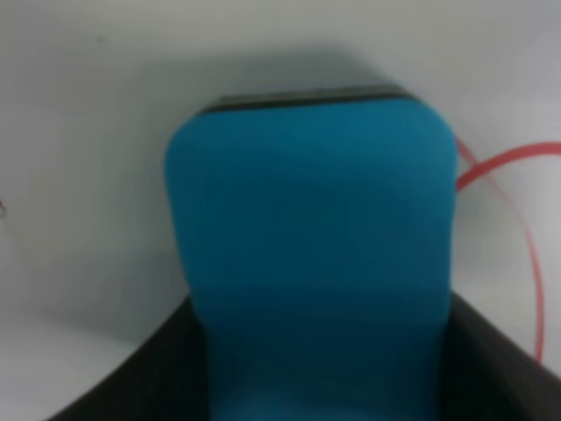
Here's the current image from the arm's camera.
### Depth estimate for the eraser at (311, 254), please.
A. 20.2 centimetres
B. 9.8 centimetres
B

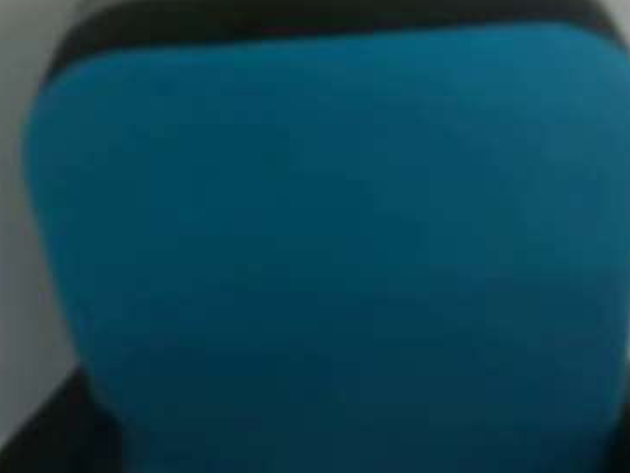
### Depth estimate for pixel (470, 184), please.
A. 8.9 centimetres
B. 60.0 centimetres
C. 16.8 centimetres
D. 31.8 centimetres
A

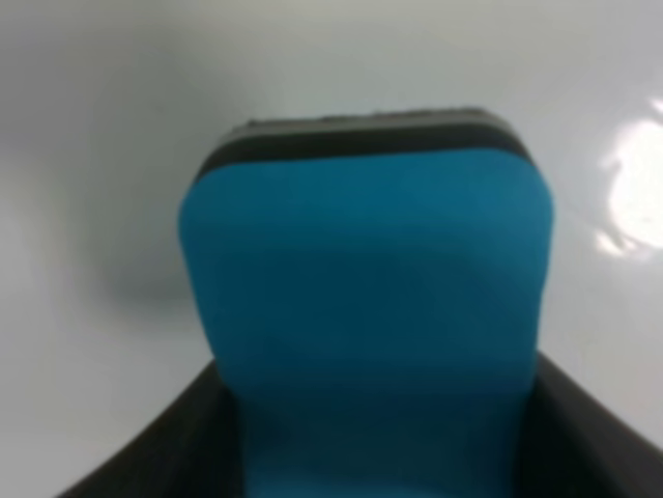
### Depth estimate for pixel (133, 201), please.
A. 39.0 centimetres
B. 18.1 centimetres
B

